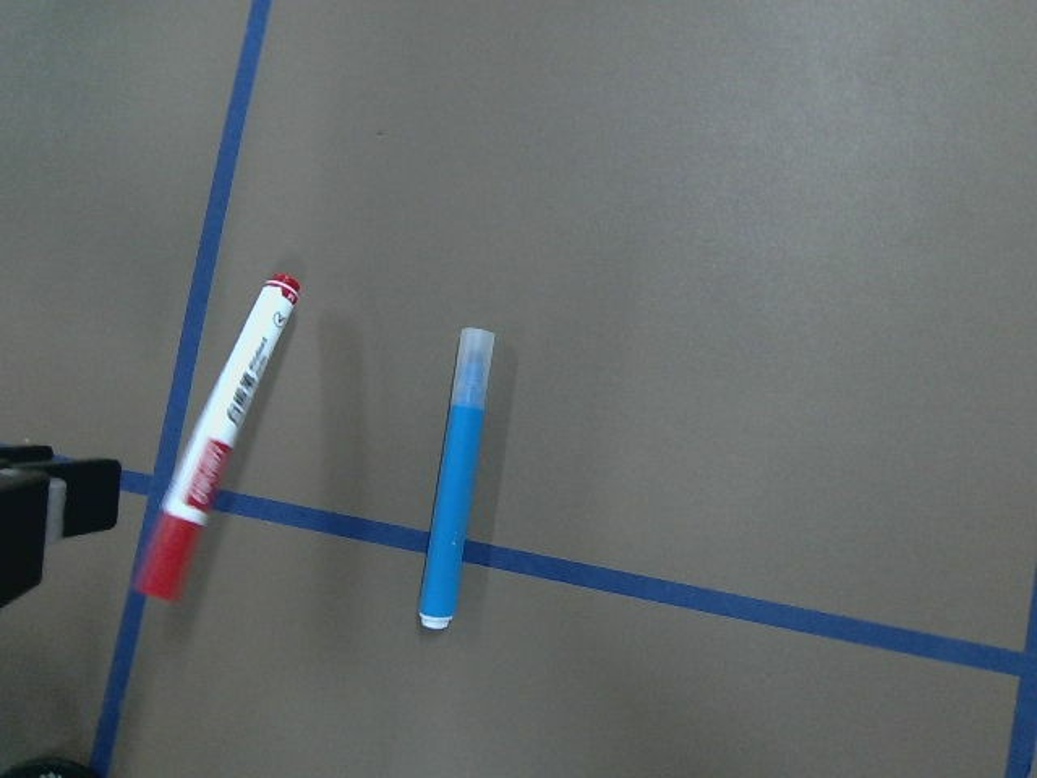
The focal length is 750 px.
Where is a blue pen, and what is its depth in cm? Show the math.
Position in the image: (459, 462)
Endpoints: (434, 627), (479, 329)
Size in the image = √((479 − 434)² + (627 − 329)²) = 301 px
Physical size ≈ 13.3 cm
Depth = focal length × physical size / size in the image = 750 × 13.3 / 301 = 33.1 cm
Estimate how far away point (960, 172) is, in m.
0.33
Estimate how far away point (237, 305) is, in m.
0.36
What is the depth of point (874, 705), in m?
0.32
